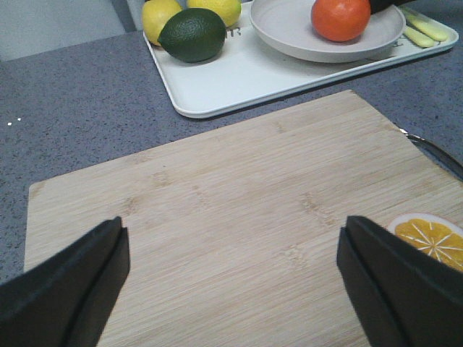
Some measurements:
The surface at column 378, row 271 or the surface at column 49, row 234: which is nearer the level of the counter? the surface at column 49, row 234
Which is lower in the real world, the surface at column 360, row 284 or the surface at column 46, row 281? the surface at column 360, row 284
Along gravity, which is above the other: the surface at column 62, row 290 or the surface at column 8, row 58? the surface at column 62, row 290
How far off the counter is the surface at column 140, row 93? about 0.0 cm
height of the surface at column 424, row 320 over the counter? about 15.8 cm
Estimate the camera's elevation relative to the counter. about 23.6 cm
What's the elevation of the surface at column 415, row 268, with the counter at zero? about 16.3 cm
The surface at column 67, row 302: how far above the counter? about 16.4 cm
